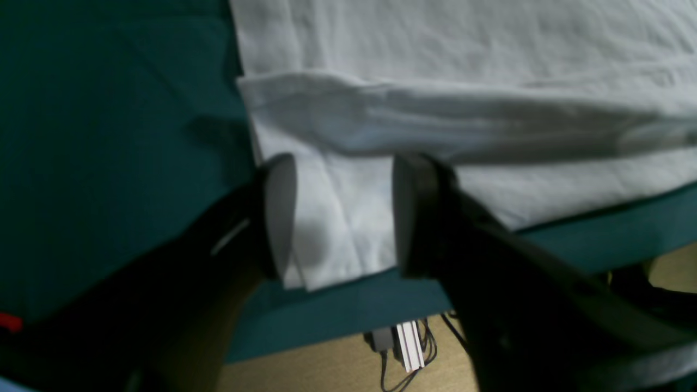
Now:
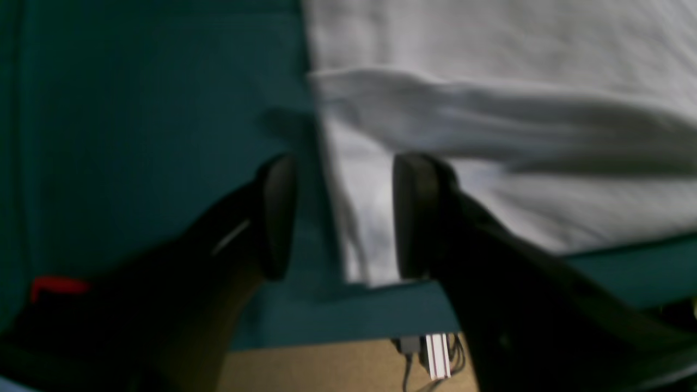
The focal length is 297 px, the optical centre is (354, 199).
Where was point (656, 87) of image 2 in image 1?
[564, 79]
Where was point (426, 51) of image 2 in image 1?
[353, 54]
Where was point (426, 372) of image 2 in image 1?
[401, 365]
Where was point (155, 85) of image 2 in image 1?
[70, 98]
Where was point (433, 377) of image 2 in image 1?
[408, 369]
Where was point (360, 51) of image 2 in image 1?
[289, 55]
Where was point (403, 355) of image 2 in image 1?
[377, 352]
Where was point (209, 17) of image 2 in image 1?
[126, 24]
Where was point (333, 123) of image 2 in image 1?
[264, 128]
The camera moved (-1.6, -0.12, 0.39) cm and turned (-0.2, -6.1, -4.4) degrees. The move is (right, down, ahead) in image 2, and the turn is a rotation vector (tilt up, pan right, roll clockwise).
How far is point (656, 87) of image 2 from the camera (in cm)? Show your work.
In image 1: (564, 79)
Lens distortion: too large to triangulate
Depth ≈ 16.2 cm
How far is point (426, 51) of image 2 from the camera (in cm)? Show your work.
In image 1: (353, 54)
Lens distortion: small
With the camera's turn undone = (353, 54) rotated by (0.2, 6.1, 4.4) degrees = (396, 53)
Shift in x = 396 - 426 = -30 px
Pixels from centre = 396 - 354 = 42 px
Depth = (focal length × move right - pixels from centre × move ahead) / shift = (297 × (-1.6) - 42 × 0.39) / (-30) = (-475.2 - 16.38) / (-30) = -491.58 / (-30) = 16.4 cm
